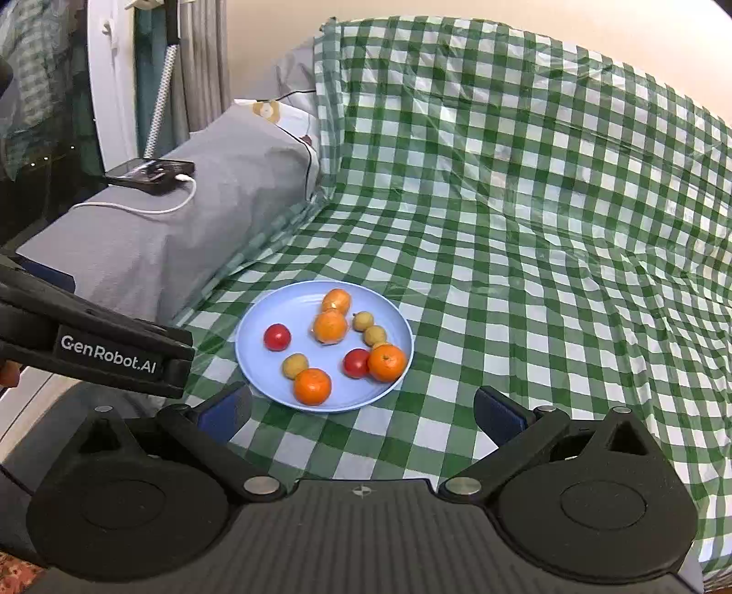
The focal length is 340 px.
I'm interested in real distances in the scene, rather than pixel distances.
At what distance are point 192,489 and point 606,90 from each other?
819 mm

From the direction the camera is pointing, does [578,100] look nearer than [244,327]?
No

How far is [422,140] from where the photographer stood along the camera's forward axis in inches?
24.85

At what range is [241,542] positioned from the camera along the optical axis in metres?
0.041

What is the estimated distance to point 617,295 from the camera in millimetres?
492

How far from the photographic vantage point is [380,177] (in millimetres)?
673

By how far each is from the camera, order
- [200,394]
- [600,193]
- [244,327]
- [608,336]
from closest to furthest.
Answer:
[200,394]
[244,327]
[608,336]
[600,193]

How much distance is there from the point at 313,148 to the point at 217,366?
0.462 meters

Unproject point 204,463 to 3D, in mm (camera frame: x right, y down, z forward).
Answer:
(-34, 33, 61)

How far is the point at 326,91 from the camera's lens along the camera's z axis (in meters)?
0.589

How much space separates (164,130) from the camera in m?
0.719

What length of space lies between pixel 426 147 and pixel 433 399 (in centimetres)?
51.5

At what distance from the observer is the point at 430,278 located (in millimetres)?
508

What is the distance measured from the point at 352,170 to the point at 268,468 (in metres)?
0.594

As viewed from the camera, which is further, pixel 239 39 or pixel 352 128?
pixel 239 39

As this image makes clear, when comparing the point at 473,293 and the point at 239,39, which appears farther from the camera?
the point at 239,39

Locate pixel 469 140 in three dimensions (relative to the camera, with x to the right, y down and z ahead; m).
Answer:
(0.214, -0.337, 0.611)

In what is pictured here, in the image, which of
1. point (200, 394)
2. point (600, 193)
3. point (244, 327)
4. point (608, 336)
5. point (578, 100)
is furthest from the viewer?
point (600, 193)

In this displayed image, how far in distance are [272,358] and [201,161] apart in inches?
12.10

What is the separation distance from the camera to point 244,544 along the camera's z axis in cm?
4.1

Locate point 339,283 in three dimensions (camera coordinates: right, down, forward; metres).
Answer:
(-0.032, -0.031, 0.447)

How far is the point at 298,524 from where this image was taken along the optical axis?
1.84 inches

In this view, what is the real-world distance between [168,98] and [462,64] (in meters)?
0.740
